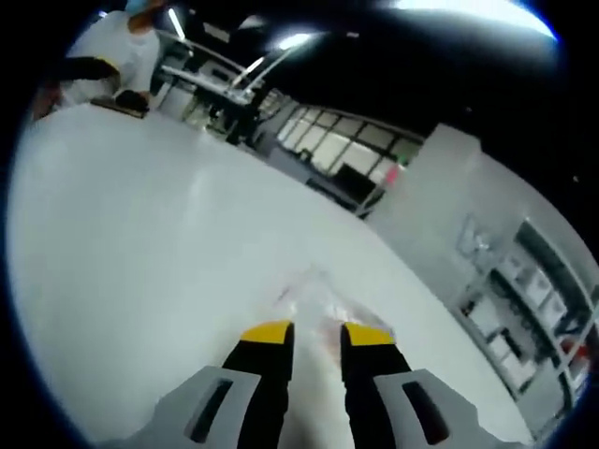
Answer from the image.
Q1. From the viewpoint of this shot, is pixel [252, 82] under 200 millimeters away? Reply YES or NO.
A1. NO

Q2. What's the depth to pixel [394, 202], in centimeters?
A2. approximately 250.3 centimeters

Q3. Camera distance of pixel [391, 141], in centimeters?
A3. approximately 346.0 centimeters

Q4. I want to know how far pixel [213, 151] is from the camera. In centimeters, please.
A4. approximately 37.2 centimeters

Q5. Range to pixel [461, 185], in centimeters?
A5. approximately 195.8 centimeters

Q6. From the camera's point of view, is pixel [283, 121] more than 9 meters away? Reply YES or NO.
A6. NO

